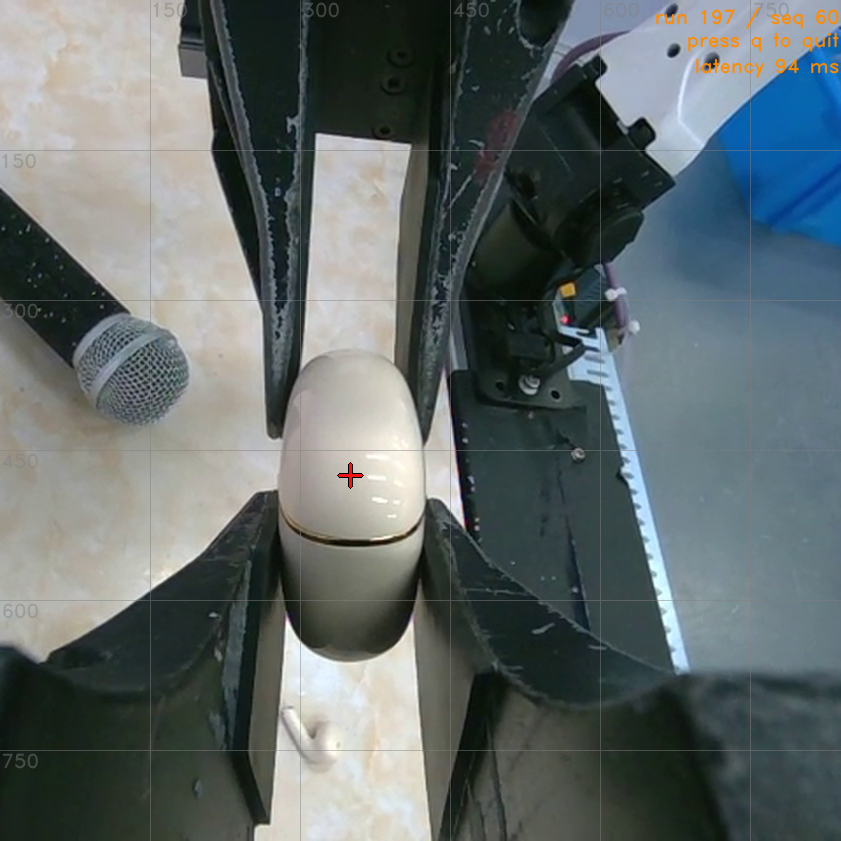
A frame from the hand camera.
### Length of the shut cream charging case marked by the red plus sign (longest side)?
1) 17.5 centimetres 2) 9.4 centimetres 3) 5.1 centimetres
3) 5.1 centimetres

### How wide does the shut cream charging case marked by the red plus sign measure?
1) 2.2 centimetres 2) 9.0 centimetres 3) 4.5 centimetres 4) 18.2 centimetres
1) 2.2 centimetres

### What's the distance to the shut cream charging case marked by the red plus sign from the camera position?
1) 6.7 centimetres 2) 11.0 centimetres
2) 11.0 centimetres

